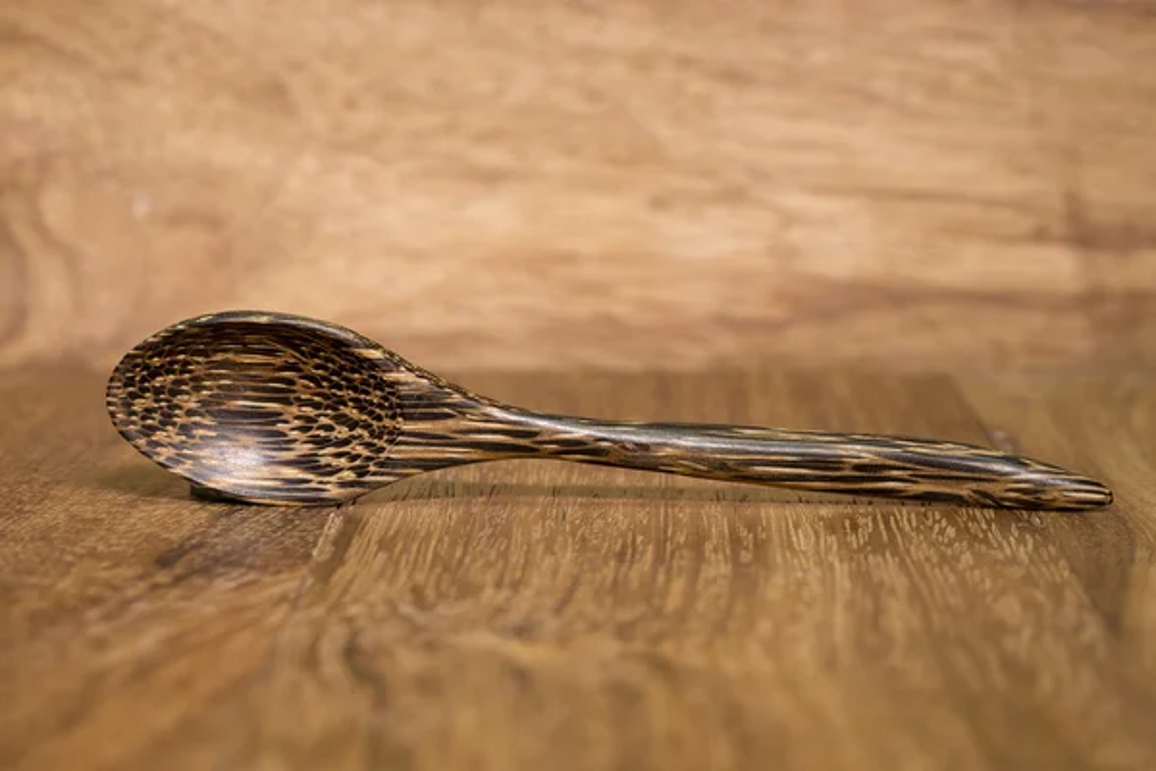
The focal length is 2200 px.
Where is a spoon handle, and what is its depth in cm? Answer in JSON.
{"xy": [819, 463], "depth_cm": 42.5}
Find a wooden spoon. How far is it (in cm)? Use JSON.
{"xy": [424, 421], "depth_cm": 42.8}
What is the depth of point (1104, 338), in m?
0.58
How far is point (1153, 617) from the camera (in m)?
0.38
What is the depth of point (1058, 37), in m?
0.56
